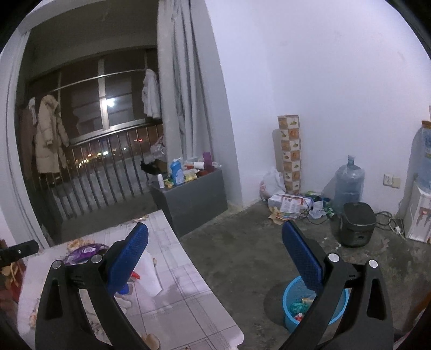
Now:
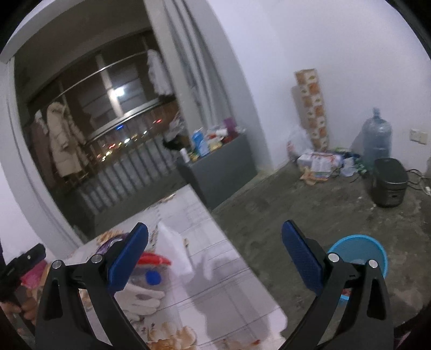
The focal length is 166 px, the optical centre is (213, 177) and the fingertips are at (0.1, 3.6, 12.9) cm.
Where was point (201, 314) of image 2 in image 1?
[164, 325]
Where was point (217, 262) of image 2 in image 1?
[182, 282]
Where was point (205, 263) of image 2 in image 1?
[171, 282]
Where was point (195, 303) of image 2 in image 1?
[159, 314]
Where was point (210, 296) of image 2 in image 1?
[173, 310]
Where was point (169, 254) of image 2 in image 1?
[138, 269]
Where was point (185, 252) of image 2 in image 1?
[153, 269]
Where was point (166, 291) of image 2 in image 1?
[133, 302]
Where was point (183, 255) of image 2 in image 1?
[152, 272]
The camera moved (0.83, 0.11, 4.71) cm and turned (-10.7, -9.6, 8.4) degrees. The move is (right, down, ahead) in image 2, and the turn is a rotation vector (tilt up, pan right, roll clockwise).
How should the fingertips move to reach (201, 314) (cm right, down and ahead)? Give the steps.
Same point in image 1: (164, 325)
Lens distortion: too large to triangulate
Depth ~ 20.3 cm
Right of the camera ~ -2.0 cm
Down from the camera ~ 22.5 cm
From the fingertips = (right, down, depth) - fingertips = (-2.0, 22.5, 20.3) - (0.1, 3.6, 12.9) = (-2.1, 18.9, 7.4) cm
Between the fingers? no
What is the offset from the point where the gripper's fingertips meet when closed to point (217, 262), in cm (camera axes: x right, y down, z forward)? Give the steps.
Same point in image 1: (182, 282)
Lens distortion: too large to triangulate
Depth ~ 29.8 cm
Right of the camera ~ 0.8 cm
Down from the camera ~ 16.8 cm
From the fingertips = (right, down, depth) - fingertips = (0.8, 16.8, 29.8) - (0.1, 3.6, 12.9) = (0.7, 13.2, 16.9) cm
Between the fingers? no
